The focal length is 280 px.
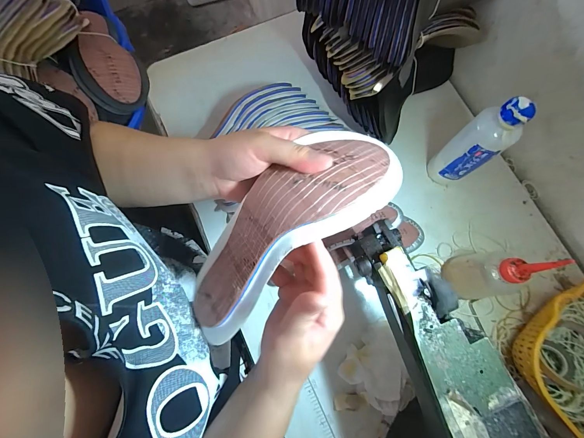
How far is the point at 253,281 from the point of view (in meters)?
0.23

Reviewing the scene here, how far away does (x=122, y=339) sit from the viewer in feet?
0.71

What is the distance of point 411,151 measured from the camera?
1.660 ft

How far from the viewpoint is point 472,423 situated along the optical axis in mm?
235

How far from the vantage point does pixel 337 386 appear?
40.4cm

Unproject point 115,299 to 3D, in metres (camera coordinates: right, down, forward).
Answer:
(-0.134, 0.061, 0.213)

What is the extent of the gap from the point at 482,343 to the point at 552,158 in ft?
1.12

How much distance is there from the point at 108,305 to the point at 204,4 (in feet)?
6.00

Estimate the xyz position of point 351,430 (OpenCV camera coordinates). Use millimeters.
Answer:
(84, 298, 397)

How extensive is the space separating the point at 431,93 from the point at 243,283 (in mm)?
498

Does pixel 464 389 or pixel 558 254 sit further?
pixel 558 254

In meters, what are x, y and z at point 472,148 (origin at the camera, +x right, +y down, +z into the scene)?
(0.237, -0.092, 0.369)

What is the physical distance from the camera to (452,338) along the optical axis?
251 millimetres

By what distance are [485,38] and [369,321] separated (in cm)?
46.7

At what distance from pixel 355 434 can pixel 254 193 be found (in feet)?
1.24

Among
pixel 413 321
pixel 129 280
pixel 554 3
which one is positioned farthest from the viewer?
pixel 554 3

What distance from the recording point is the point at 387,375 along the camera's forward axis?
0.39 m

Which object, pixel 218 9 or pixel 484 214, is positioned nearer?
pixel 484 214

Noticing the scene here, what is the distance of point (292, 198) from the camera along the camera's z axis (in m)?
0.22

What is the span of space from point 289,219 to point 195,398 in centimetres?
15.6

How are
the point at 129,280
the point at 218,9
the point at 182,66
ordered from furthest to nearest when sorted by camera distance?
the point at 218,9, the point at 182,66, the point at 129,280

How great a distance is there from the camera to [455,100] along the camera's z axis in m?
0.51

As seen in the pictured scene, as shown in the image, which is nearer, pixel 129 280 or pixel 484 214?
pixel 129 280
